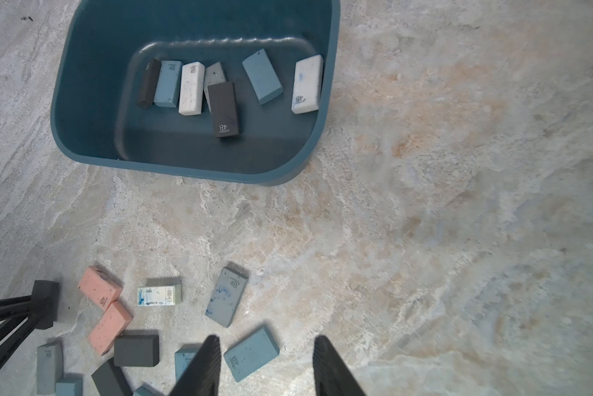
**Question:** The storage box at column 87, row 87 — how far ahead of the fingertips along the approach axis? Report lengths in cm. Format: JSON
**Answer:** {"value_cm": 20.4}

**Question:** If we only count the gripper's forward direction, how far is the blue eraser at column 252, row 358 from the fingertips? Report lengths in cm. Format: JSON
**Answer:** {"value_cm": 7.1}

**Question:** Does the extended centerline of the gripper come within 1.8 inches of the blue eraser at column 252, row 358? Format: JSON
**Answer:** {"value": false}

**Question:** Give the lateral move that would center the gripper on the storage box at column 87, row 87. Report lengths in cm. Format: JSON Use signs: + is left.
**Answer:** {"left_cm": 18.3}

